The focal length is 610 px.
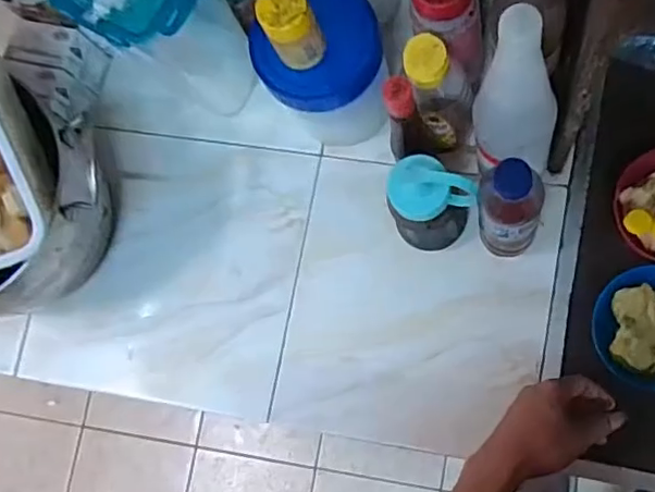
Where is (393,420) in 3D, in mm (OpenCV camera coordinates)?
(71, 188, 631)

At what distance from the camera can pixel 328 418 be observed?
0.646 meters

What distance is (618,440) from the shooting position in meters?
0.550

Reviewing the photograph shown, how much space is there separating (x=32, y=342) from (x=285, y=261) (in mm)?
304

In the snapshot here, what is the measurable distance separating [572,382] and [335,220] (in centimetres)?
30.7

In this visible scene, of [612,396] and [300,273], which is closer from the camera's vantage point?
[612,396]

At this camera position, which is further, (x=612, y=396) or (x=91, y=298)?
(x=91, y=298)

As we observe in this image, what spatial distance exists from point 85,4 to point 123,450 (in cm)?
121.6

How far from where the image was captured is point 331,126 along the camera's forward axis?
71.1 cm

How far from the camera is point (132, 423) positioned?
1.547 m

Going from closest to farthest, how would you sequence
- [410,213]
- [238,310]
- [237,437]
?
[410,213]
[238,310]
[237,437]

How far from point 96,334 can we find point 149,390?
8.8 cm

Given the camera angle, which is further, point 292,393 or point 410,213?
point 292,393

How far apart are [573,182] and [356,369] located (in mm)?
308

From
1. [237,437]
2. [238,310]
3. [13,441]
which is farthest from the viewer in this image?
[13,441]

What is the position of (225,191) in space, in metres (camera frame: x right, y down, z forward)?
(-0.108, -0.057, 0.729)

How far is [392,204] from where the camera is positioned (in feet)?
1.861

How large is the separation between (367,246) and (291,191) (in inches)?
4.24

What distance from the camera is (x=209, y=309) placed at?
27.66 inches

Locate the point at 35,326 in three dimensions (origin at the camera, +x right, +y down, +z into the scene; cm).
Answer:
(-31.9, 9.5, 74.5)

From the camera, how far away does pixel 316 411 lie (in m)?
0.650

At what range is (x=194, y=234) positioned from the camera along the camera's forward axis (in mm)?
729

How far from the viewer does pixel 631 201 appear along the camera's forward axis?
577 mm
